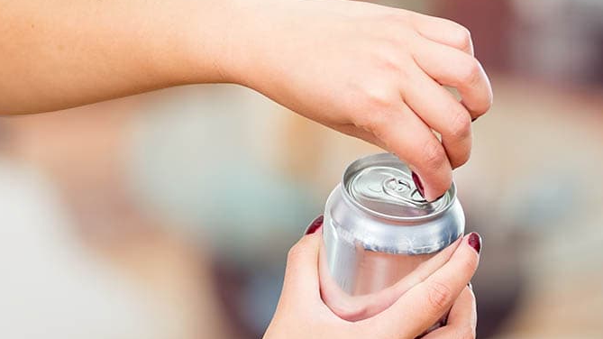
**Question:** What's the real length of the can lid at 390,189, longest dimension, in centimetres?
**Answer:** The longest visible dimension of the can lid at 390,189 is 5.2 centimetres.

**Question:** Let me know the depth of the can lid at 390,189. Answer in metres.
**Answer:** The camera is separated from the can lid at 390,189 by 0.725 metres.

